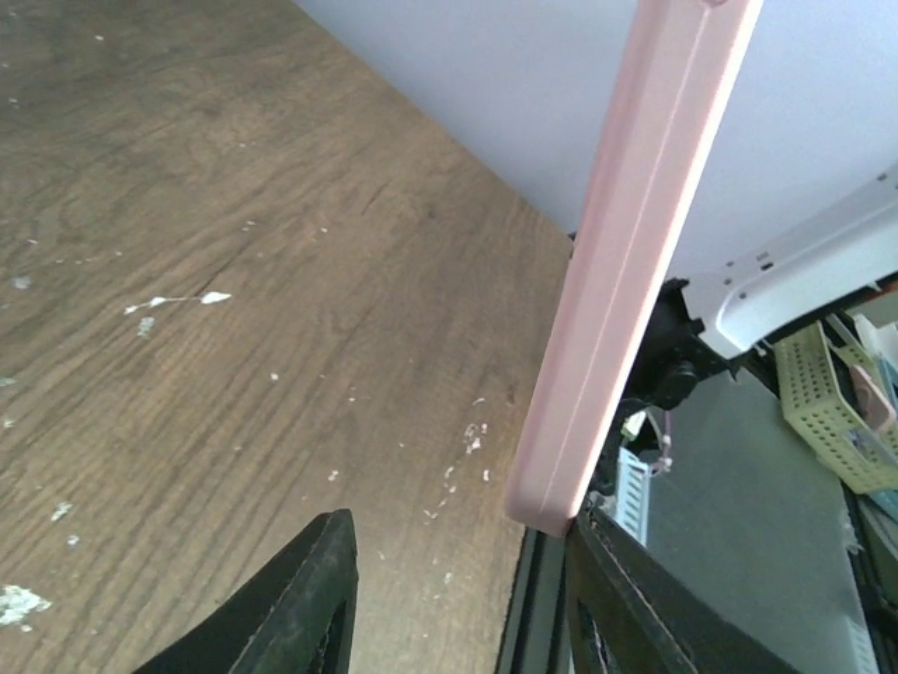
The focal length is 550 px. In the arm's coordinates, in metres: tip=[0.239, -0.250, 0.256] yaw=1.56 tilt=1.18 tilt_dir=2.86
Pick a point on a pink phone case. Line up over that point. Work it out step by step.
Pink phone case: at (688, 45)
Where the gripper would land: (458, 542)
Offset right in the picture: about -0.011 m (measured in the arm's xy plane; from this camera angle, the point appears right of the landing spot)
Offset up in the picture: about 0.039 m
Picture right, in the arm's axes = (cos(yaw), sin(yaw)) = (cos(1.56), sin(1.56)) = (0.011, 1.000)
Picture up, in the arm's axes = (-sin(yaw), cos(yaw)) = (-1.000, 0.011)
Move = offset right * picture right + offset up * picture up = -0.011 * (0.011, 1.000) + 0.039 * (-1.000, 0.011) = (-0.039, -0.011) m
Goal = tip + move = (0.239, -0.250) + (-0.039, -0.011) = (0.200, -0.261) m
Length of the move = sqrt((-0.039)^2 + (-0.011)^2) = 0.041 m
Lined up to begin with (within 0.02 m)? 0.041 >= 0.02, so no
